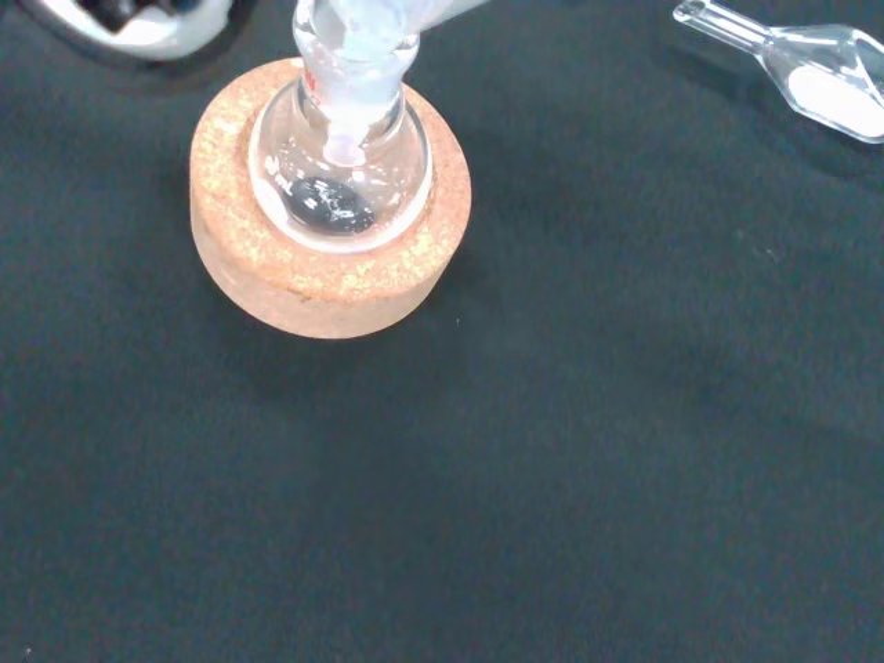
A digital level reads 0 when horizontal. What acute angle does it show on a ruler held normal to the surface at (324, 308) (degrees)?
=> 3 deg
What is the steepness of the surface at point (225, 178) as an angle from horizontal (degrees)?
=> 13 deg
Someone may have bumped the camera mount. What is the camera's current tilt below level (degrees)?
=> 63 deg
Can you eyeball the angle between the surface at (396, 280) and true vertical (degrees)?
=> 73 deg
